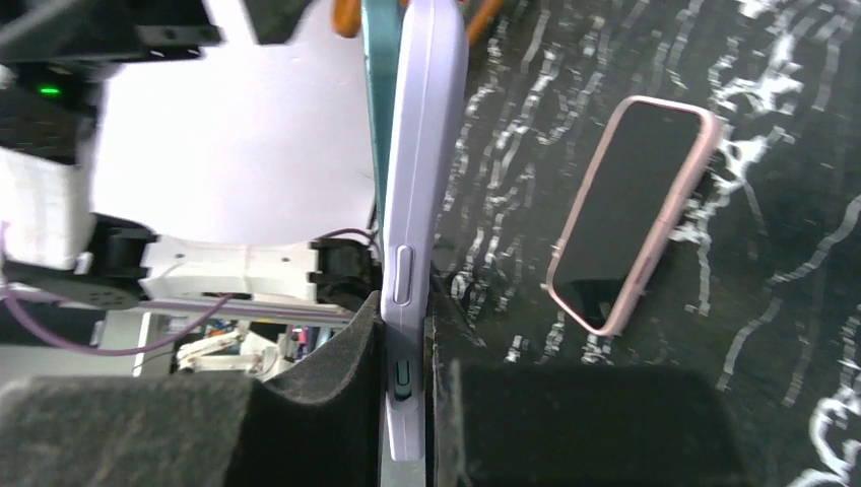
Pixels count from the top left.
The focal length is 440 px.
[request] Actual length of the phone at pixel column 662, row 134, please. A rough figure will do. Don't use digits.
[reply] Fifteen centimetres
